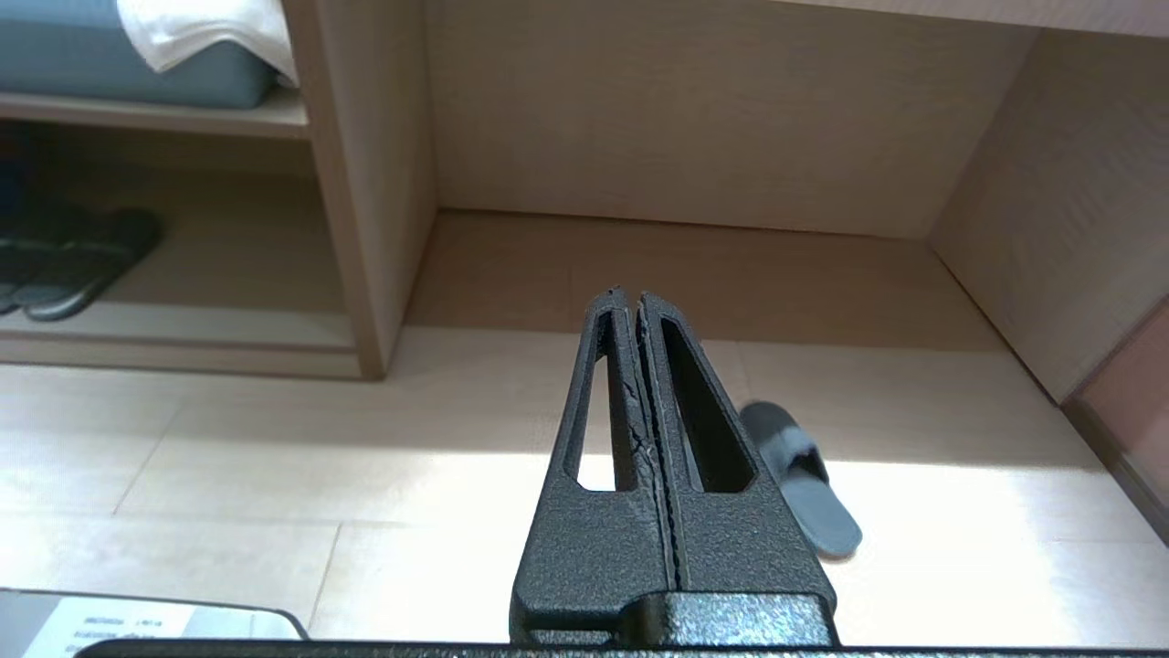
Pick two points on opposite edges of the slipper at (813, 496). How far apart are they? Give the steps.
Actual span ≈ 25.6 cm
Opposite edges: (761, 402), (846, 555)
Span in pixels = √((846 - 761)² + (555 - 402)²) = 175 px
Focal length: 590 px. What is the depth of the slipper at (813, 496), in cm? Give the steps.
Depth = focal length × actual span / span in pixels = 590 × 25.6 / 175 = 86.3 cm
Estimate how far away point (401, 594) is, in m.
0.716
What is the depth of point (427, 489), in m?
0.824
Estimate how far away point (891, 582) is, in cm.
78.3
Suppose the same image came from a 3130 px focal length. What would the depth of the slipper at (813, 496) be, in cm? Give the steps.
Depth = focal length × actual span / span in pixels = 3130 × 25.6 / 175 = 457.9 cm
